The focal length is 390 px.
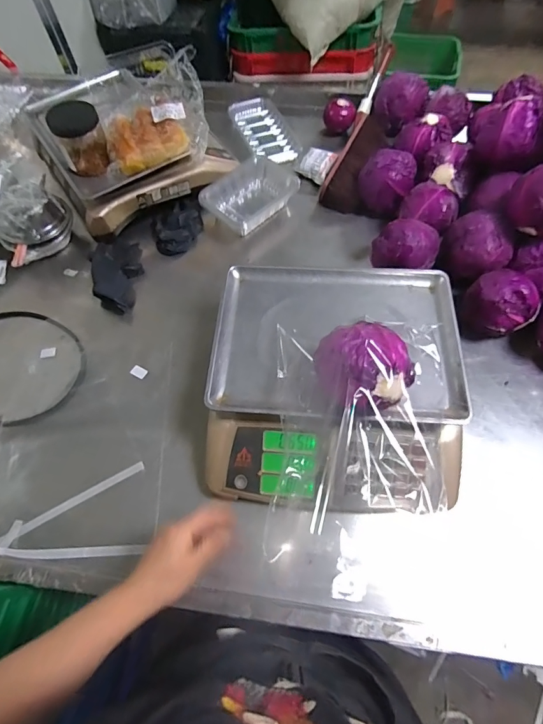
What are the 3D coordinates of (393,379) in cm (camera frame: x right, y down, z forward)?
(13.1, 1.9, 41.4)

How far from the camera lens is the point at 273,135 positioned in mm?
909

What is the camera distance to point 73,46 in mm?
1451

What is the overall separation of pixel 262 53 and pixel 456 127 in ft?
3.570

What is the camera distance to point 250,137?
894mm

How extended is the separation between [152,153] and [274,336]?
41.7 cm

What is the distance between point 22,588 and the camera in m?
0.496

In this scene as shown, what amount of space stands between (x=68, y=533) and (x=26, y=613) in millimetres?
108

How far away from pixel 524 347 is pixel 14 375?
33.68 inches

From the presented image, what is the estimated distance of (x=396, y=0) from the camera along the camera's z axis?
5.553ft

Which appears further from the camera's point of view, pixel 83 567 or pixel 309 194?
pixel 309 194

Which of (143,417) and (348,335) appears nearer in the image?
(348,335)

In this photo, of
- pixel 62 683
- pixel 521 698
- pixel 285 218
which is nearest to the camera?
pixel 62 683

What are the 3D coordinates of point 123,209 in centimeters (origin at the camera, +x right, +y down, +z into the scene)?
(-28.0, -29.0, 73.4)

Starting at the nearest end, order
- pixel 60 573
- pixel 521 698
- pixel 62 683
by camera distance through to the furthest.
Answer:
pixel 62 683
pixel 60 573
pixel 521 698

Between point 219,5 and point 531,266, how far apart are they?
158.2 centimetres

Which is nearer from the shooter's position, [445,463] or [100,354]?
[445,463]

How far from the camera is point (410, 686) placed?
1019 mm

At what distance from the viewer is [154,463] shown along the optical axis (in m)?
0.572

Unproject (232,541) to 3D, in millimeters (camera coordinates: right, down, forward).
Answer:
(-53, 242, 522)

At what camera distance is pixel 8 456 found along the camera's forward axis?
1.886 feet

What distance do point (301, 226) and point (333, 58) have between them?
3.754 ft

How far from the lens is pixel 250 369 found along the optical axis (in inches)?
20.80
